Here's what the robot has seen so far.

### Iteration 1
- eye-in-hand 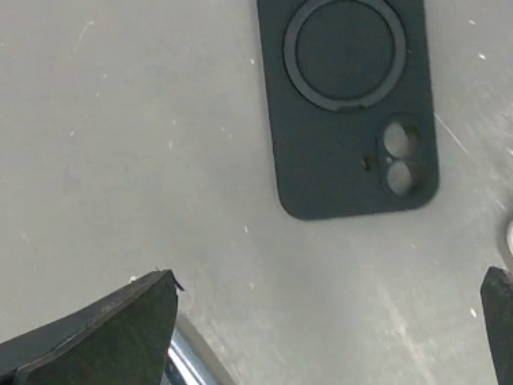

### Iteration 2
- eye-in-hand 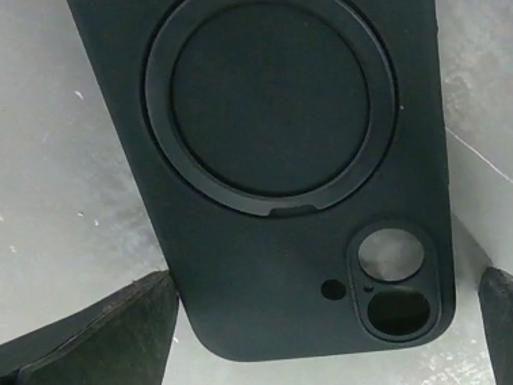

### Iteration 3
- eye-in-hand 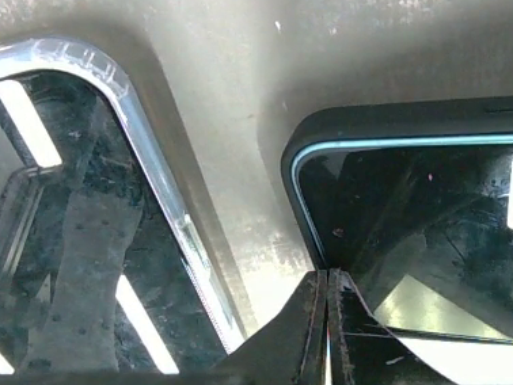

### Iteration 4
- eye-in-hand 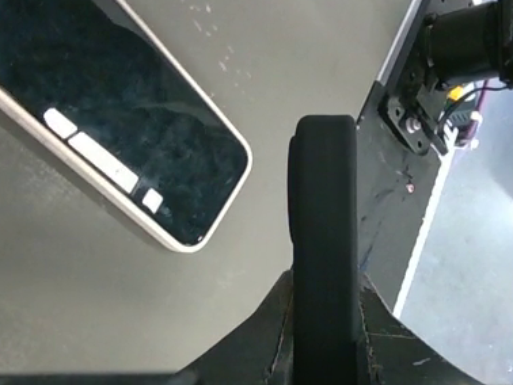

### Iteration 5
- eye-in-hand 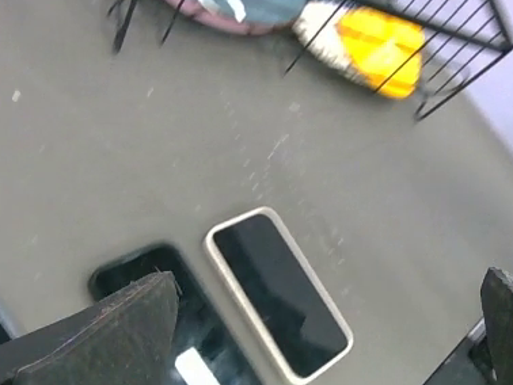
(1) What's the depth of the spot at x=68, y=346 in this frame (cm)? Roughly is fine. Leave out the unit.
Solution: 10
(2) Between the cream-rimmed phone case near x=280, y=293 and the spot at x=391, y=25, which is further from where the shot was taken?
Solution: spot at x=391, y=25
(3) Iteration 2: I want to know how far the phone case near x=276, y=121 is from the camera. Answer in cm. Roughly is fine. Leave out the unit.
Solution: 12
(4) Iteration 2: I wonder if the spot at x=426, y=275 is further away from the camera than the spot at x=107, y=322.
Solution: Yes.
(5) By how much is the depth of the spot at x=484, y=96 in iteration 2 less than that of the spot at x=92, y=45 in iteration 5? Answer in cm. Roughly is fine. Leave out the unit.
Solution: 40
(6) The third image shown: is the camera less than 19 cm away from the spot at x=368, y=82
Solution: Yes.
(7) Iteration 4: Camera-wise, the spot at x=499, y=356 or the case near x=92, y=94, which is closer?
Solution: case near x=92, y=94
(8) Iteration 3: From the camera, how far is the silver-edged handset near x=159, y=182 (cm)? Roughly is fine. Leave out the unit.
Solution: 12
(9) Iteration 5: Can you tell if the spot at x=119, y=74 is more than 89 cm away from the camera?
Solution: No.
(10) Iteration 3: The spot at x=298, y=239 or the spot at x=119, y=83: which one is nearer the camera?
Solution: spot at x=119, y=83
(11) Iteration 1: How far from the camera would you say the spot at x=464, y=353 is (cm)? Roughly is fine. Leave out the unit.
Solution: 24
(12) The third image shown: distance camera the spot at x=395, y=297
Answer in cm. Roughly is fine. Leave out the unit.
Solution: 14
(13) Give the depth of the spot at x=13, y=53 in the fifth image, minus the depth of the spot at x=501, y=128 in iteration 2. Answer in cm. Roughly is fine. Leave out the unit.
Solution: 36
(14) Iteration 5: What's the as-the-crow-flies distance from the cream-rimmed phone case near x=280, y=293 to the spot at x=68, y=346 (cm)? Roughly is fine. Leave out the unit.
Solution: 37
